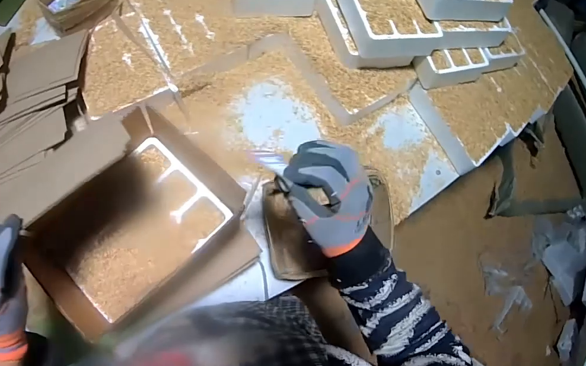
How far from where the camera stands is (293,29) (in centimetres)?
77.1

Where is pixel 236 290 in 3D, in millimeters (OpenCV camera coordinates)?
(-96, 201, 656)

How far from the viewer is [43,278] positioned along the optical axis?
442 mm

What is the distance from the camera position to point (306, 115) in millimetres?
800

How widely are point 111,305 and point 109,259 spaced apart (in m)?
0.070

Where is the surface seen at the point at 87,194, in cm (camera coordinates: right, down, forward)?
(-30.6, 2.2, 48.6)

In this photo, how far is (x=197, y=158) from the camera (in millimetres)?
543

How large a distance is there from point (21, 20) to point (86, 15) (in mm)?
267

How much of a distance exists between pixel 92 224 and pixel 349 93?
1.816 ft

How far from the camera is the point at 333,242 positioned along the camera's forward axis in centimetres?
39.5

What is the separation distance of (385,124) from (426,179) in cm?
15.9

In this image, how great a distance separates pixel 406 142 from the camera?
2.728ft

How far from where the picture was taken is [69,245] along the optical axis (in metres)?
0.464

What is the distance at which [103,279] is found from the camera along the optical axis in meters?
0.460

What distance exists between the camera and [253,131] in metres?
0.779

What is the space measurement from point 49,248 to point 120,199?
5.50 inches

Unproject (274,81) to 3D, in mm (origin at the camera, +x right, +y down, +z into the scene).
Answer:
(-37, -230, 813)
